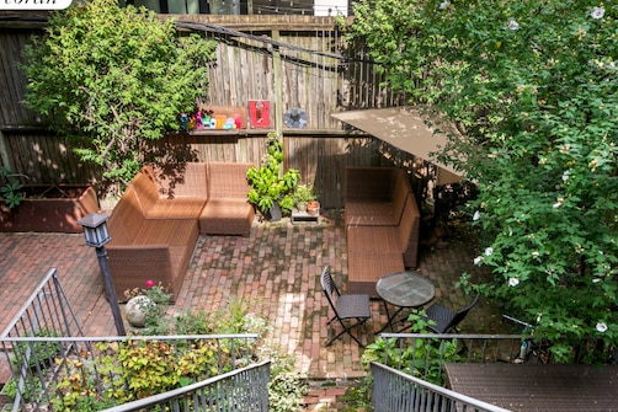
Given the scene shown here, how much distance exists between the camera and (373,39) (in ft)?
25.8

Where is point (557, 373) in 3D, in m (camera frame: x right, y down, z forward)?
(2.13, 1.43, 4.26)

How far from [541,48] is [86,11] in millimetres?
6226

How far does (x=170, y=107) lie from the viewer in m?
8.08

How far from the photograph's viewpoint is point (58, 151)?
30.5 ft

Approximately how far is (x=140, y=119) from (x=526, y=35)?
232 inches

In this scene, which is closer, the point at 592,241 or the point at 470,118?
the point at 592,241

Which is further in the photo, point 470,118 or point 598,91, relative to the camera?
point 470,118

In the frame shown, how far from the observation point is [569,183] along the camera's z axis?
3512 millimetres

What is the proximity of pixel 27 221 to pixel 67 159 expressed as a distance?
51.5 inches

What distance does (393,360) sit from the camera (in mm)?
5184

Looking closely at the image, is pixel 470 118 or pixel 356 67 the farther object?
pixel 356 67

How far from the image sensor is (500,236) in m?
3.89

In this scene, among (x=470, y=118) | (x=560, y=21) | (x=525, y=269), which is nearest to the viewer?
(x=525, y=269)

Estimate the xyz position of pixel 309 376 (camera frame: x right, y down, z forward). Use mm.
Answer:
(9, 1971, 5844)

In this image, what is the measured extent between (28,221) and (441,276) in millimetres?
6784

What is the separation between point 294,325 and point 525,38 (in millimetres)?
4277

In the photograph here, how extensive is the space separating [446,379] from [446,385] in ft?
0.40

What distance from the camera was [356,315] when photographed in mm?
6147

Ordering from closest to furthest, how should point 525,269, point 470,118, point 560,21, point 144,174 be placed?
point 525,269
point 560,21
point 470,118
point 144,174

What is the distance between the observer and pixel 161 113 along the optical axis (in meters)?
8.04

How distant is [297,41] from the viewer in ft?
28.0

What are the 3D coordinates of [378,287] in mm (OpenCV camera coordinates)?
(887, 1035, 6464)
